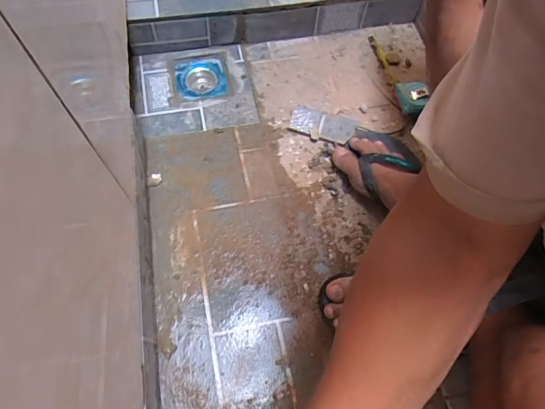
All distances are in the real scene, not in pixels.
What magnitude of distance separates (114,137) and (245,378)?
0.462 metres

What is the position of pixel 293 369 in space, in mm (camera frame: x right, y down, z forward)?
(29, 233, 533)

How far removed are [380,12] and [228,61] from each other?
1.109 feet

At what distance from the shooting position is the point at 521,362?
286 millimetres

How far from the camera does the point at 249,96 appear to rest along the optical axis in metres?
0.739

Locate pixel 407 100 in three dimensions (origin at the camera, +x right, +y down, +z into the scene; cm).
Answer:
(25.2, -19.6, 70.8)

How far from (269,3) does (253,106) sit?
8.44 inches

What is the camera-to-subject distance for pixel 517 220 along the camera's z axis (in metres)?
0.241

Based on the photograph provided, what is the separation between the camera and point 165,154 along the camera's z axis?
0.668 m

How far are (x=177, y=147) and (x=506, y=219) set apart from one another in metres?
0.553

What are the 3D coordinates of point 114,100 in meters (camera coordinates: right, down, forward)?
(-0.297, -0.196, 0.710)

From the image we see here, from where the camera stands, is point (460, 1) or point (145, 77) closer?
point (460, 1)

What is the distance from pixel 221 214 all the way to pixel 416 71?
49.9 centimetres

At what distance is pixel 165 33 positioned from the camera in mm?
726

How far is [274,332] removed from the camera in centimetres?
55.3

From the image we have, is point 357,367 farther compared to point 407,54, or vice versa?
point 407,54

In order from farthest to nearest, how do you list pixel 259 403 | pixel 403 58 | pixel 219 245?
pixel 403 58, pixel 219 245, pixel 259 403

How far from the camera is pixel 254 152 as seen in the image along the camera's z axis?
0.686 meters

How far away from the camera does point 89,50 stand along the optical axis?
2.361ft

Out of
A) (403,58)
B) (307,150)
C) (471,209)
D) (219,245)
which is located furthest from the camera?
(403,58)

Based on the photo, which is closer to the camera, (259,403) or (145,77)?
(259,403)

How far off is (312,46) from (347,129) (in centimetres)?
22.9

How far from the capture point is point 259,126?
71.0cm
